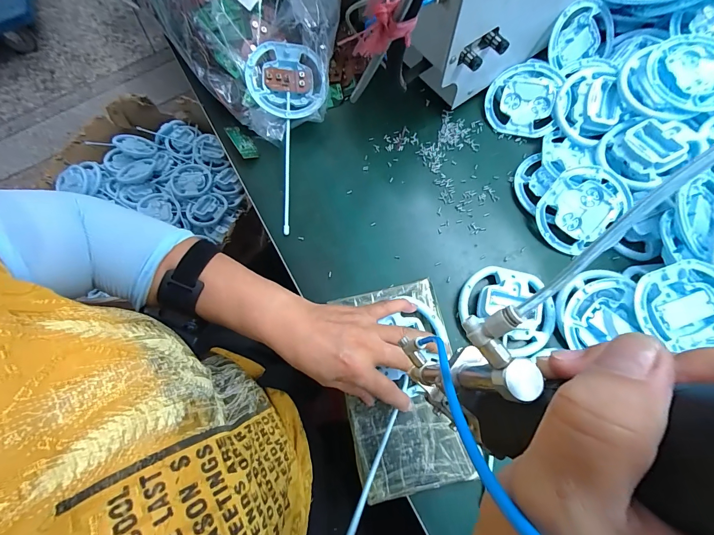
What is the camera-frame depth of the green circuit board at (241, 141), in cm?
48.1
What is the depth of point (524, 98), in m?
0.466
